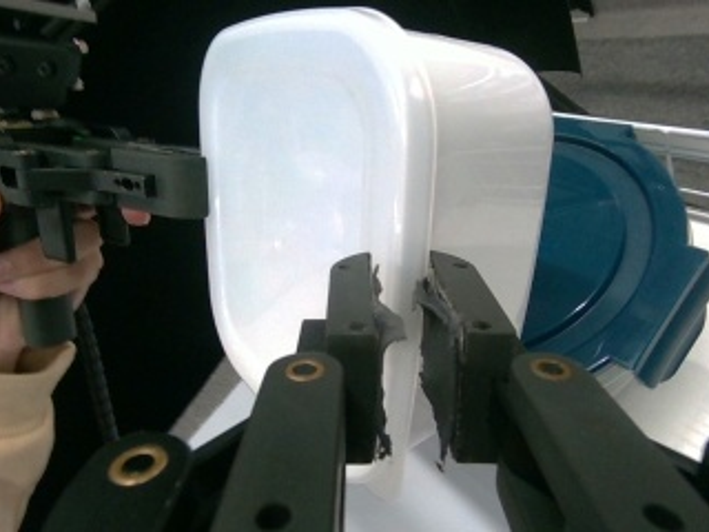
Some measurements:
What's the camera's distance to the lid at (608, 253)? approximately 18.2 cm
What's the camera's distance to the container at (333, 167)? approximately 13.2 cm
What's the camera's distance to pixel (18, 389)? approximately 25.7 cm
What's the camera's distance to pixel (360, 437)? approximately 7.3 cm
